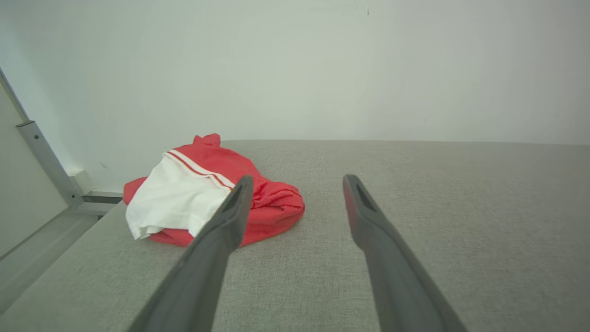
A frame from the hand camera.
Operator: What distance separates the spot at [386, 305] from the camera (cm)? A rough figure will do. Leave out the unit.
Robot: 6
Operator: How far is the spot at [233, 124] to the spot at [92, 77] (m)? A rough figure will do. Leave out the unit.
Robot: 0.45
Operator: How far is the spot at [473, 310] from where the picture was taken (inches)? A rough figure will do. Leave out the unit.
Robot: 7
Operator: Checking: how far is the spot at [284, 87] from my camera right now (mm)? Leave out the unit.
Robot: 601
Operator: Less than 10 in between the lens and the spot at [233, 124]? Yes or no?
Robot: No
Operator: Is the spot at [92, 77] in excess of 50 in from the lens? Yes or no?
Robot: No
